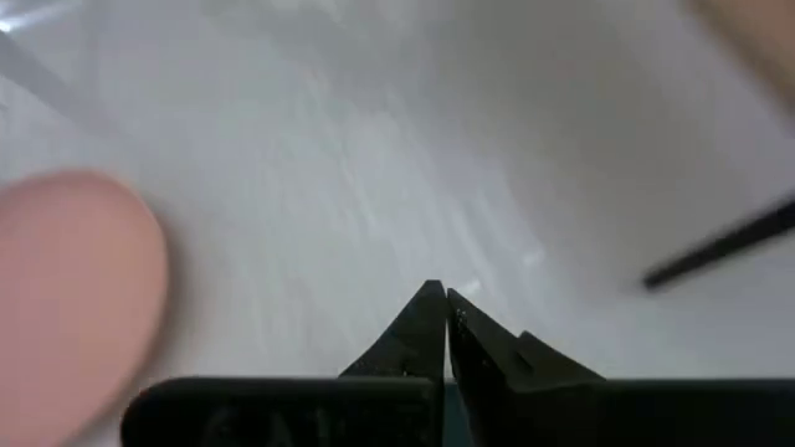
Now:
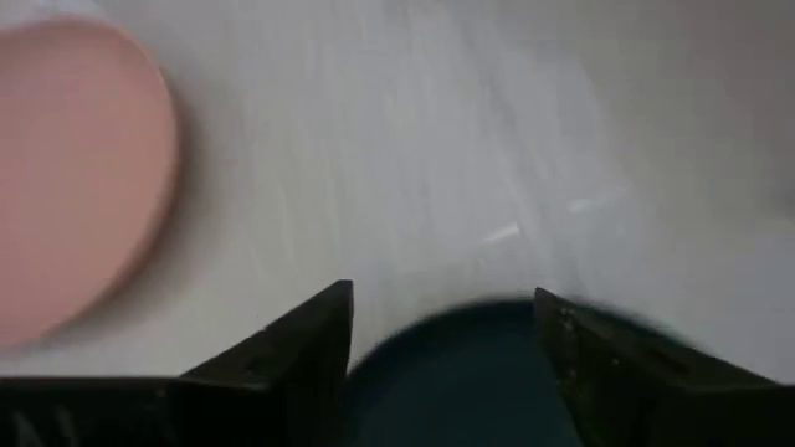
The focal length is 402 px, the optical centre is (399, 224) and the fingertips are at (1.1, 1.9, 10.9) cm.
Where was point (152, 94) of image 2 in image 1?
[142, 228]
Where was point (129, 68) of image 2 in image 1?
[121, 209]
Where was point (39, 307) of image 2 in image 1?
[42, 425]
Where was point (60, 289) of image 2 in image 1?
[62, 406]
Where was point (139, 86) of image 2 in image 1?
[130, 223]
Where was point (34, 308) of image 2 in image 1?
[37, 426]
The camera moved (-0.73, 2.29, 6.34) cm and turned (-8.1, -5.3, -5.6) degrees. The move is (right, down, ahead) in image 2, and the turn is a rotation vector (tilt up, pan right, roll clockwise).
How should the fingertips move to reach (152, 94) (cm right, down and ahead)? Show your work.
In image 1: (142, 228)
Lens distortion: small
Corrected for the turn = (142, 228) rotated by (8.1, 5.3, 5.6) degrees = (192, 150)
Shift in y = 150 - 94 = 56 px
Pixels from centre = 150 - 224 = -74 px
Depth = (focal length * move down - pixels from centre * move ahead) / shift = (402 * 2.29 - (-74) * 6.34) / 56 = (920.58 - (-469.16)) / 56 = 1389.74 / 56 = 24.8 cm
Right of the camera: about -15.5 cm
Down from the camera: about -8.1 cm
From the fingertips = (right, down, depth) - fingertips = (-15.5, -8.1, 24.8) - (1.1, 1.9, 10.9) = (-16.6, -10.0, 13.9) cm
Is that point where the fingertips would close? no
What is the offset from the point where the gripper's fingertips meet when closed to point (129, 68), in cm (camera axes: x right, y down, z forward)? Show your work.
In image 1: (121, 209)
Lens distortion: small
Corrected for the turn = (121, 209) rotated by (8.1, 5.3, 5.6) degrees = (173, 129)
Shift in y = 129 - 68 = 61 px
Pixels from centre = 129 - 224 = -95 px
Depth = (focal length * move down - pixels from centre * move ahead) / shift = (402 * 2.29 - (-95) * 6.34) / 61 = (920.58 - (-602.3)) / 61 = 1522.88 / 61 = 25.0 cm
Right of the camera: about -17.1 cm
Down from the camera: about -9.8 cm
From the fingertips = (right, down, depth) - fingertips = (-17.1, -9.8, 25.0) - (1.1, 1.9, 10.9) = (-18.2, -11.7, 14.1) cm
Is that point where the fingertips would close? no
